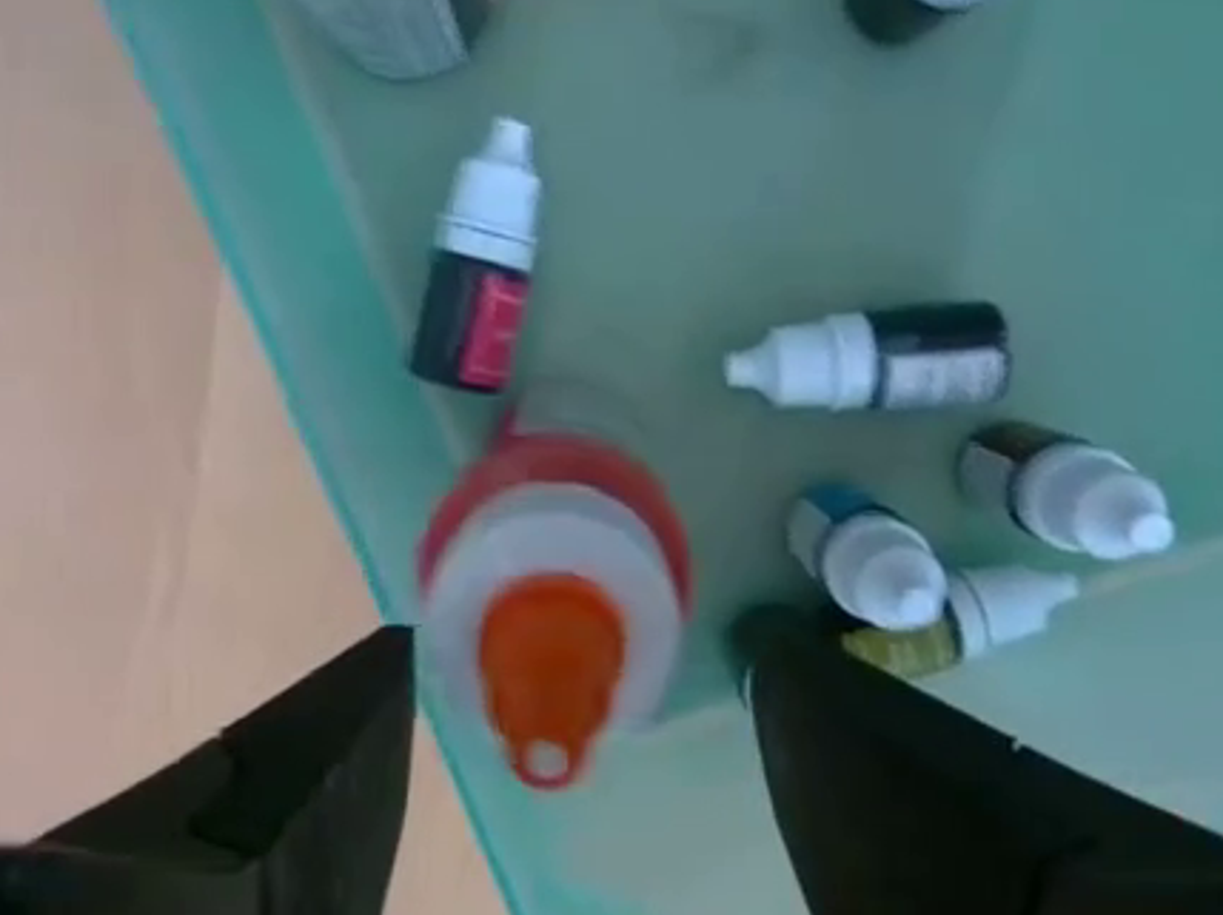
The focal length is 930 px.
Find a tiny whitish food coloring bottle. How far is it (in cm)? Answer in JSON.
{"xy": [1073, 491], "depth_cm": 14.7}
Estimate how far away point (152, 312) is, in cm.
18.7
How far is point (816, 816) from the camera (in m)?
0.089
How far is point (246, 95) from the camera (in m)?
0.176
